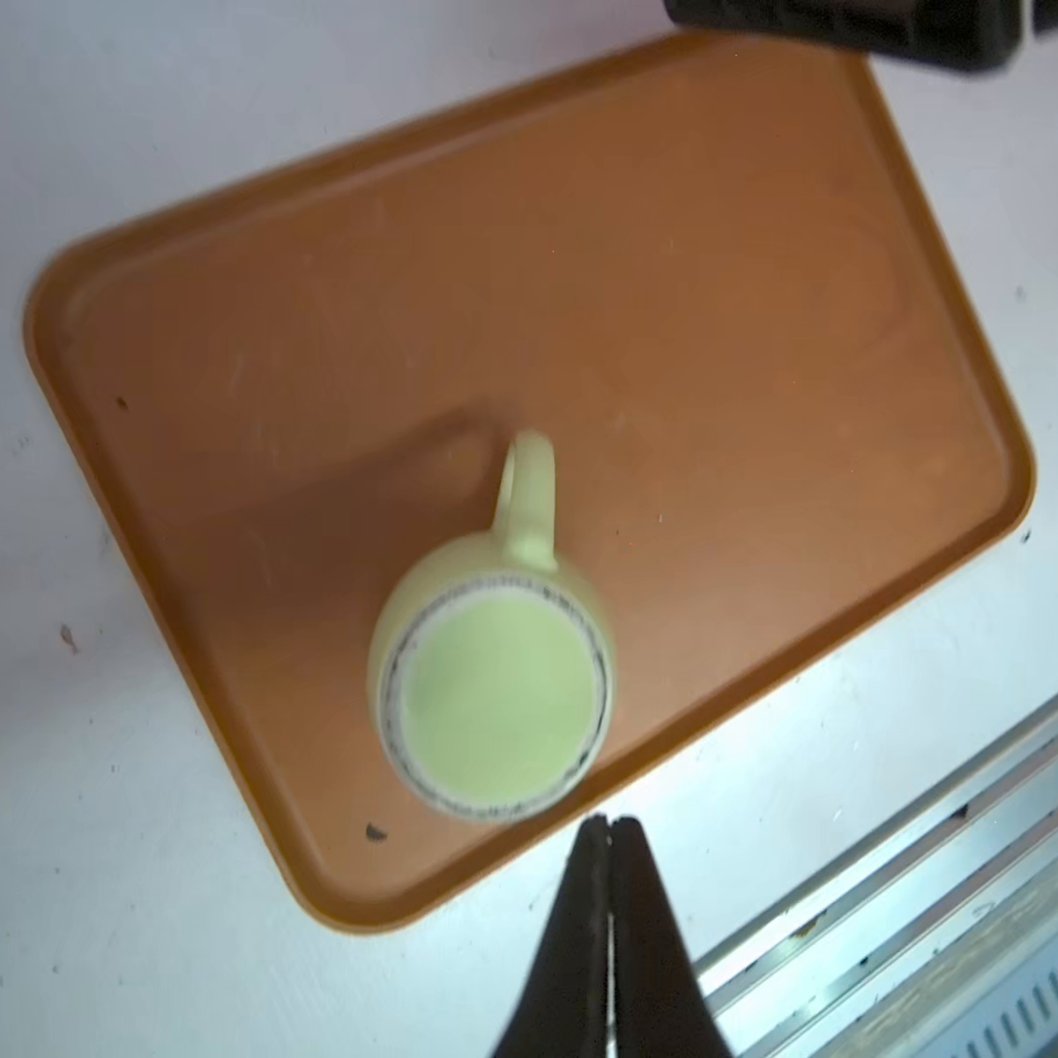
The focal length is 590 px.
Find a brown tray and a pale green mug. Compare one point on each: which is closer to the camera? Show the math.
Brown tray: at (636, 258), depth: about 27.0 cm
Pale green mug: at (489, 651), depth: about 14.7 cm
Comparison: 14.7 < 27.0
Closer to the camera: pale green mug
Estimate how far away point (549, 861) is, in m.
0.250
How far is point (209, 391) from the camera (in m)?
0.231
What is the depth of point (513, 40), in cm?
26.6
